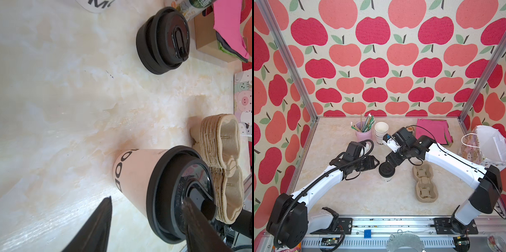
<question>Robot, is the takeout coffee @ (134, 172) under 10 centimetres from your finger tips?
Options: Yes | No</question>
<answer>Yes</answer>
